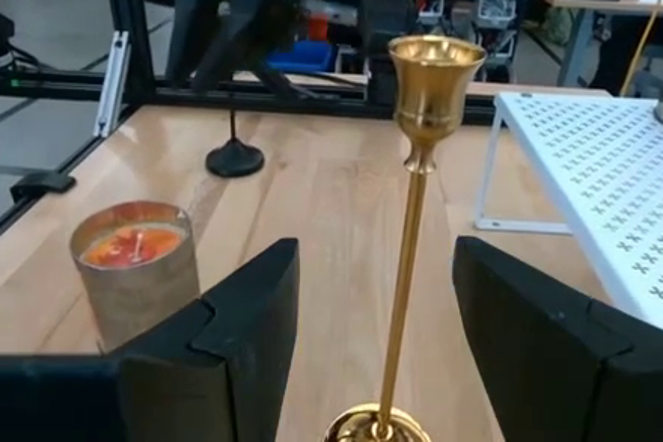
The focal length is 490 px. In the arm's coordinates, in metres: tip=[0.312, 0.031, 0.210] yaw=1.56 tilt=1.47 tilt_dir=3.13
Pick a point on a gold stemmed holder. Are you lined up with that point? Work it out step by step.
Gold stemmed holder: at (439, 62)
Going straight down, the gripper lands: below the picture
Gap right in the picture ~ 0.023 m
Gap up in the picture ~ 0.062 m
Picture right, in the arm's axes = (cos(yaw), sin(yaw)) = (cos(1.56), sin(1.56)) = (0.011, 1.000)
Picture up, in the arm's axes = (-sin(yaw), cos(yaw)) = (-1.000, 0.011)
Move = gap right * picture right + gap up * picture up = 0.023 * (0.011, 1.000) + 0.062 * (-1.000, 0.011) = (-0.062, 0.024) m
Target = tip + move = (0.312, 0.031) + (-0.062, 0.024) = (0.250, 0.055) m
Length of the move = sqrt((-0.062)**2 + 0.024**2) = 0.066 m
Lined up (within 0.02 m)? 0.066 >= 0.02, so no
